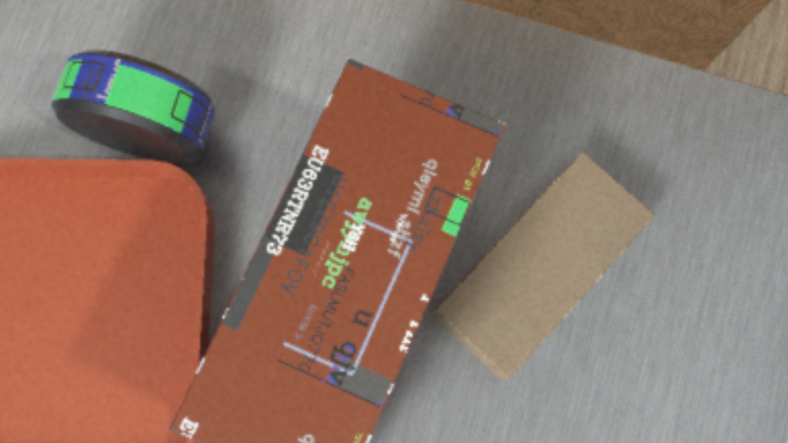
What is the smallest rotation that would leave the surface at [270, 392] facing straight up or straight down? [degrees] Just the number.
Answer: 0
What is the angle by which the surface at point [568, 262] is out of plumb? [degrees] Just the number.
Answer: 90
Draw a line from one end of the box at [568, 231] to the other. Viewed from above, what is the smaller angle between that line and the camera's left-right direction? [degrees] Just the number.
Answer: 47
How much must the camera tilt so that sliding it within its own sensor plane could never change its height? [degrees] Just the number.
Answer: 12
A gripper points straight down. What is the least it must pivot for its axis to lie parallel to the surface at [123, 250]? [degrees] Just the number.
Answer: 90
